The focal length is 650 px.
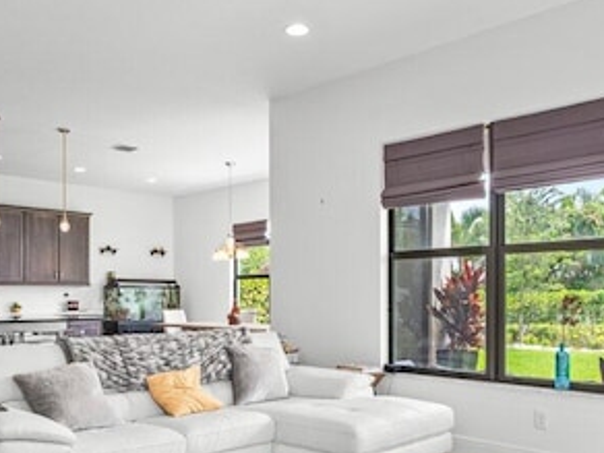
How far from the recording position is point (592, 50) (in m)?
4.30

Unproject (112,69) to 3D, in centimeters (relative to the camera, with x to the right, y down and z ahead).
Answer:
(-157, -128, 544)

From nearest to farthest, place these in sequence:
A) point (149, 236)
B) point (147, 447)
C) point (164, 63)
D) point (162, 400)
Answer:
1. point (147, 447)
2. point (162, 400)
3. point (164, 63)
4. point (149, 236)

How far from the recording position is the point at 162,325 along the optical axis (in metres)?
10.1

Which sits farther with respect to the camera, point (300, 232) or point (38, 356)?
point (300, 232)

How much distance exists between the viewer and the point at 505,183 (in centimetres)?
469

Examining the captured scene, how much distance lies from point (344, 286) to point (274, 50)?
6.59 feet

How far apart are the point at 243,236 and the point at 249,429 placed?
644cm

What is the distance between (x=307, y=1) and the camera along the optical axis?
4284 mm

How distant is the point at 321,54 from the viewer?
5.20 meters

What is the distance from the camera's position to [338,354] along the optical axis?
5.57 meters

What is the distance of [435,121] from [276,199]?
1.79 m

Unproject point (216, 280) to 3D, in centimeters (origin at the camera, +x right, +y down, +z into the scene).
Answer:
(-145, 92, 1077)

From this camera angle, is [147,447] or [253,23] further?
[253,23]

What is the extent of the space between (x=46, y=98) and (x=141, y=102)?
88 cm

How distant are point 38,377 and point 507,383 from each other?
3.14 metres

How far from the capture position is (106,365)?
4.00 meters

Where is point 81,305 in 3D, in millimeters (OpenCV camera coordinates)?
(-3586, 1294, 10344)

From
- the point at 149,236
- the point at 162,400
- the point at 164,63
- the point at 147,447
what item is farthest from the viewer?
the point at 149,236

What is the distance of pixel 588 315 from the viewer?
4.33 meters

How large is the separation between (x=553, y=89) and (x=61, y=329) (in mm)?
5702

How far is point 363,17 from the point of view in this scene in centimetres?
455

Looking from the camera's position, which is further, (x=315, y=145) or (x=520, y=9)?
(x=315, y=145)
